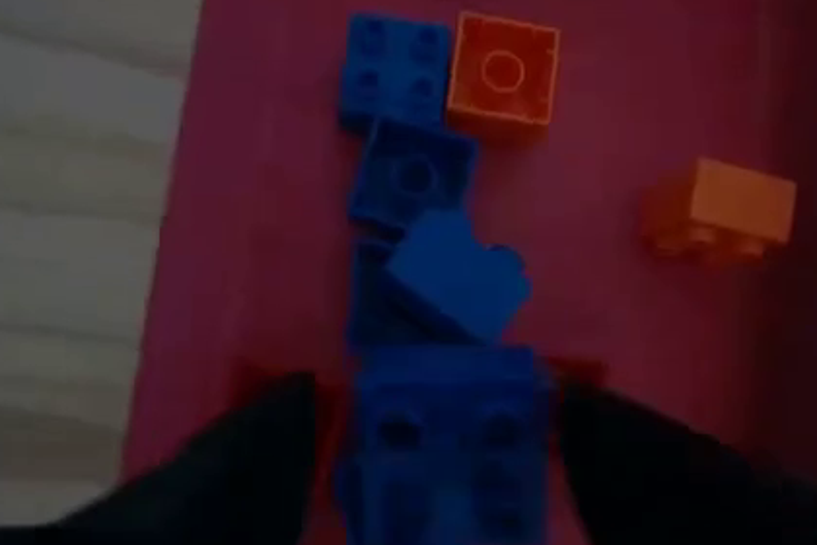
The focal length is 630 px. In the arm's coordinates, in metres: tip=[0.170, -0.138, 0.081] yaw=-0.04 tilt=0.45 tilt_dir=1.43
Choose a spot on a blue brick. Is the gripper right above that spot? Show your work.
Blue brick: at (448, 452)
Where the gripper would land: (438, 393)
Gap right in the image ≈ 0.001 m
Gap up in the image ≈ -0.011 m
Image right, in the arm's axes = (cos(yaw), sin(yaw)) = (cos(-0.04), sin(-0.04)) = (0.999, -0.040)
Image up, in the arm's axes = (-sin(yaw), cos(yaw)) = (0.040, 0.999)
Move = gap right × image right + gap up × image up = 0.001 × (0.999, -0.040) + (-0.011) × (0.040, 0.999) = (0.001, -0.011) m
New position = tip + move = (0.170, -0.138) + (0.001, -0.011) = (0.171, -0.149) m
Distance to move = √(0.001² + (-0.011)²) = 0.011 m
Lined up (within 0.02 m)? 0.011 < 0.02, so yes
